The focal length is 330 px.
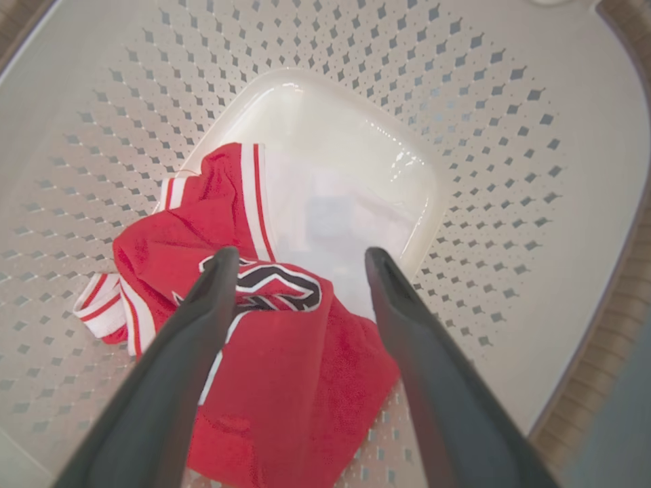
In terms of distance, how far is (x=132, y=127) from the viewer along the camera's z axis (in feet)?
0.624

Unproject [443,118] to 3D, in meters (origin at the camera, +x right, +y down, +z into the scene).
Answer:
(0.076, -0.081, 0.210)

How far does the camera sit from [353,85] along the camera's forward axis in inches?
9.08

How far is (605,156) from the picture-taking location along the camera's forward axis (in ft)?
0.414

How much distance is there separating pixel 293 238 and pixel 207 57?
0.441ft

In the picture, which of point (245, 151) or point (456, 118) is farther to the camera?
point (245, 151)

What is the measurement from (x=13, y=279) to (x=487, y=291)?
24.2 centimetres

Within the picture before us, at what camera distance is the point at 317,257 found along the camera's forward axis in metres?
0.245

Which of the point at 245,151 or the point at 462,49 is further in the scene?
the point at 245,151

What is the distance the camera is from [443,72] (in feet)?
0.612

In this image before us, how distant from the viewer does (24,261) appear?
166 millimetres

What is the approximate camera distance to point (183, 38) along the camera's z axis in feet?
0.590

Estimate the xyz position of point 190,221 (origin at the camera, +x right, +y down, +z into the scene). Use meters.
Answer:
(-0.090, -0.015, 0.218)

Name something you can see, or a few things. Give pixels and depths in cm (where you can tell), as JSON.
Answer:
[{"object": "basket wall", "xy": [82, 136], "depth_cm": 16.5}, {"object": "jersey", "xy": [278, 353]}]

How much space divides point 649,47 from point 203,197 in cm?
24.0

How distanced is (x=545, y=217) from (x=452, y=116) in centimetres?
9.0

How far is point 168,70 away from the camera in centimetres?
18.7

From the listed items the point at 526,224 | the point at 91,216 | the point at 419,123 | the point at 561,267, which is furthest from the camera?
the point at 419,123
